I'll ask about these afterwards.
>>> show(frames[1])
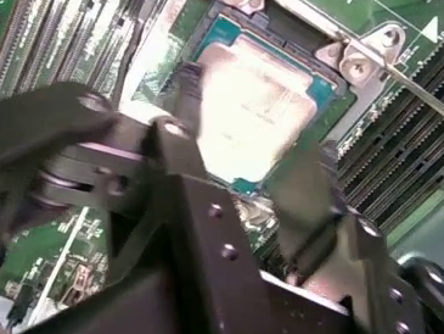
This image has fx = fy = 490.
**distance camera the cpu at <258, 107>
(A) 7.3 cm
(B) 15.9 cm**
B

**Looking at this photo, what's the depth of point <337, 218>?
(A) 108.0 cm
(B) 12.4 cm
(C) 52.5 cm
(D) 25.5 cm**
B

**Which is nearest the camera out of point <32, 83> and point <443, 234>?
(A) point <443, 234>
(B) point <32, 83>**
B

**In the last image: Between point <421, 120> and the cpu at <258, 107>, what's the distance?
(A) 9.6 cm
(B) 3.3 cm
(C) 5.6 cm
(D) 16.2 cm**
C

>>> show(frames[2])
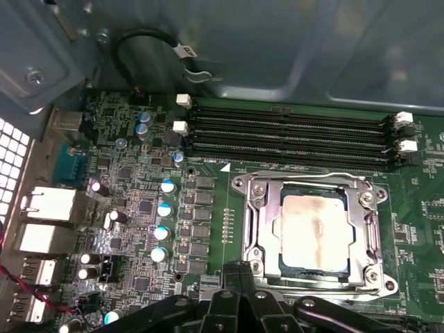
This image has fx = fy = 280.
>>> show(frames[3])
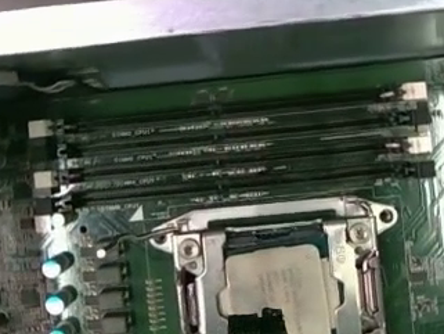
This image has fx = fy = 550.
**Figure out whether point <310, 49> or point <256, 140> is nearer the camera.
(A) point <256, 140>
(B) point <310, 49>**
B

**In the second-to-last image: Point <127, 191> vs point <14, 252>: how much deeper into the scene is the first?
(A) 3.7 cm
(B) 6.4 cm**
A

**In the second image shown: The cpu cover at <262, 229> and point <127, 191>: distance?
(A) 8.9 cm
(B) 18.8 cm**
A

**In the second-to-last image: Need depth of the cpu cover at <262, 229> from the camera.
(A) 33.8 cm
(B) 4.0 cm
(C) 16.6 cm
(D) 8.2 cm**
C

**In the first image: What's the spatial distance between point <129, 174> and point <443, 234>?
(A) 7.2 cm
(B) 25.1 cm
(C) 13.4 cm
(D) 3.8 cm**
C

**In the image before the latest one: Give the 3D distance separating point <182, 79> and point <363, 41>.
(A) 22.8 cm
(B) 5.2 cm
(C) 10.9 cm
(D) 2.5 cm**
C

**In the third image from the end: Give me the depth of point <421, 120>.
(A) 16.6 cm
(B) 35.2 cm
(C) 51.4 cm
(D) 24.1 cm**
A

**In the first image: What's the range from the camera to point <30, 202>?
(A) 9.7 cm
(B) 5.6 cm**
A

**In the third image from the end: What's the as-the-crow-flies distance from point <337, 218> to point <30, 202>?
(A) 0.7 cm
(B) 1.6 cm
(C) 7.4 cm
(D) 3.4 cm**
C

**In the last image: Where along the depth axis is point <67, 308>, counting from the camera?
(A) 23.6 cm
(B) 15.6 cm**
A

